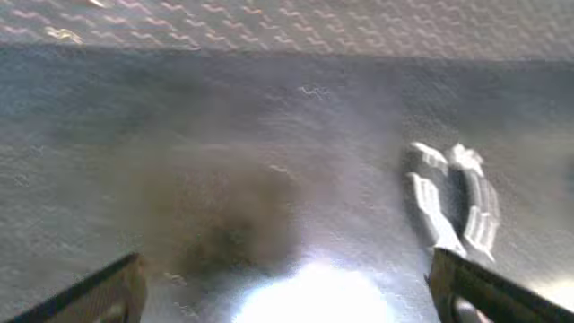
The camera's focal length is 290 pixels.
<question>How far must the end effector move forward until its tips are level with the pliers near (429,208)?</question>
<answer>12.1 cm</answer>
<question>How far do the fingertips need to slide left or right to match up with the pliers near (429,208)?</question>
<answer>10.7 cm to the right</answer>
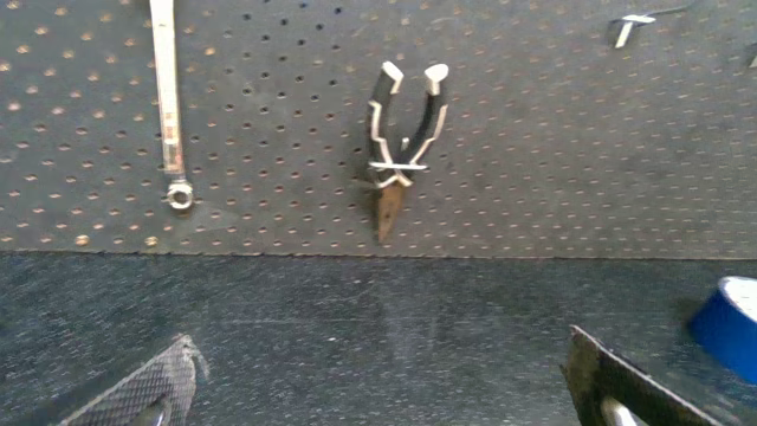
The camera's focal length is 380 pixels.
<question>How far must the end effector move forward until its tips are level with the silver wrench near (166,101)?</question>
<answer>20.5 cm</answer>
<question>How far do the fingertips need to slide left or right to match up with the silver wrench near (166,101)?</question>
<answer>16.2 cm to the left</answer>
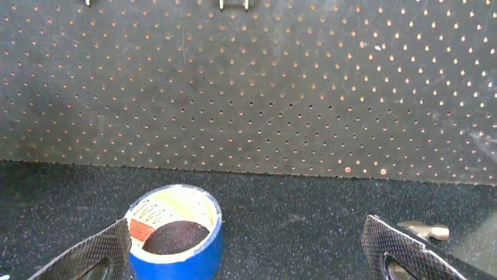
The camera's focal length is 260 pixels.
<question>How far must the end effector move forward until its tips are level with the tape roll near (175,229)?</question>
<answer>12.8 cm</answer>
<question>How far do the fingertips need to slide left or right to match up with the tape roll near (175,229)?</question>
<answer>8.2 cm to the left</answer>
